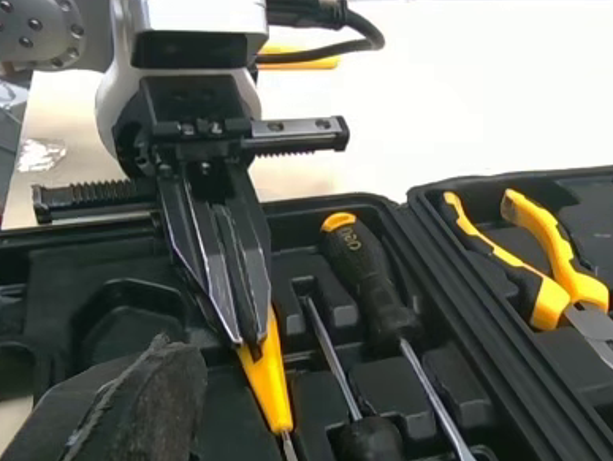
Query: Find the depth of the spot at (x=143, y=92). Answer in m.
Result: 0.230 m
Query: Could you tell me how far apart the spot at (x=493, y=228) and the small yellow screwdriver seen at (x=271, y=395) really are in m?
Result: 0.158 m
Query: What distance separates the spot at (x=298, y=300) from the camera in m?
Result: 0.254 m
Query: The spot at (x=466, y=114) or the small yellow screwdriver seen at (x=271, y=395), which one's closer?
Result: the small yellow screwdriver seen at (x=271, y=395)
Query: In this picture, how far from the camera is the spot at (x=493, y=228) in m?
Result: 0.306 m
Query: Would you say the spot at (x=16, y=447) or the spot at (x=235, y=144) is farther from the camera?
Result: the spot at (x=235, y=144)
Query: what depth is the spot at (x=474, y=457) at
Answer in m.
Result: 0.186 m
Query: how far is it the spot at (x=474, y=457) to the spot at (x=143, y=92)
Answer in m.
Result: 0.166 m
